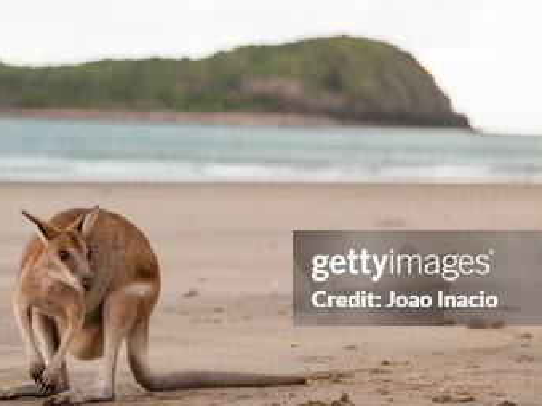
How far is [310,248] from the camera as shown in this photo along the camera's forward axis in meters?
15.6

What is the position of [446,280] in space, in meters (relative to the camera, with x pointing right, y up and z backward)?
(1.43, -0.63, -12.30)

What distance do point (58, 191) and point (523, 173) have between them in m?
21.6

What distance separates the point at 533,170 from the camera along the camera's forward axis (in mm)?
47776

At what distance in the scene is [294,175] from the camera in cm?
3840

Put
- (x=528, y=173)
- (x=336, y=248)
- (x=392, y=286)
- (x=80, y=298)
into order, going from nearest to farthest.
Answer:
1. (x=80, y=298)
2. (x=392, y=286)
3. (x=336, y=248)
4. (x=528, y=173)

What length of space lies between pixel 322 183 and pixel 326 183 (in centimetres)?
22

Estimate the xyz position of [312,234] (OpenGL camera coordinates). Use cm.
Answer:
(49, -37, -1768)

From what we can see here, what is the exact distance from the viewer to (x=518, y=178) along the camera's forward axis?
130ft

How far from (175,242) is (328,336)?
22.7ft

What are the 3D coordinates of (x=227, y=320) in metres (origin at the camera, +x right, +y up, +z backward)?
(-0.29, -0.79, -10.09)

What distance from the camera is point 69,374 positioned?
778 centimetres

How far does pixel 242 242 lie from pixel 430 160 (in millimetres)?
40982

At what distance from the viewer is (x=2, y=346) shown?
28.5 ft

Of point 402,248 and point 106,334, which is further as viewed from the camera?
point 402,248

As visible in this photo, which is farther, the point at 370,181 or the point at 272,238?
the point at 370,181

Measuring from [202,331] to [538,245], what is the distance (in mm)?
7339

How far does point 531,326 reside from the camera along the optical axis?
388 inches

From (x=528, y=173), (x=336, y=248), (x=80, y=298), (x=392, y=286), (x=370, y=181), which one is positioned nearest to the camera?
(x=80, y=298)

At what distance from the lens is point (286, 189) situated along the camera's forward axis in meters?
28.6

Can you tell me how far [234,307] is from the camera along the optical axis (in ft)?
35.4

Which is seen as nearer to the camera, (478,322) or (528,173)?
(478,322)

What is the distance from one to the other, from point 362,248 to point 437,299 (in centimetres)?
401
